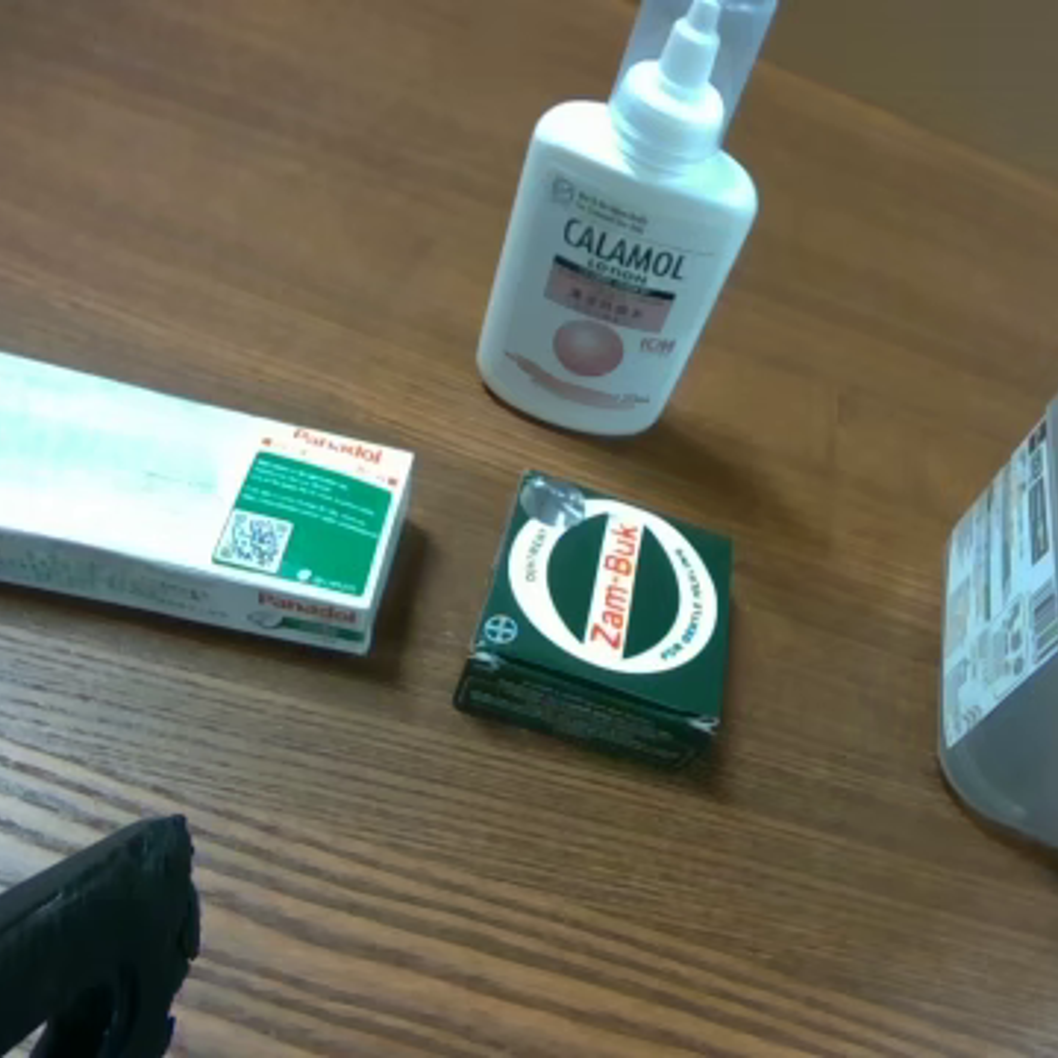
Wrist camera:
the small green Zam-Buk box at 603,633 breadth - 0.06 metres
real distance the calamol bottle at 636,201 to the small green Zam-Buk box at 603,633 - 0.11 metres
